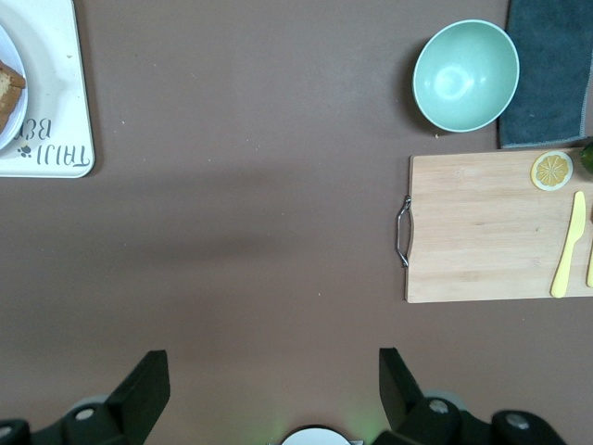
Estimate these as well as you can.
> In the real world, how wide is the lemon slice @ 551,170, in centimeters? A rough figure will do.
6 centimeters
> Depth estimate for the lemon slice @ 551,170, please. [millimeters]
517 millimeters
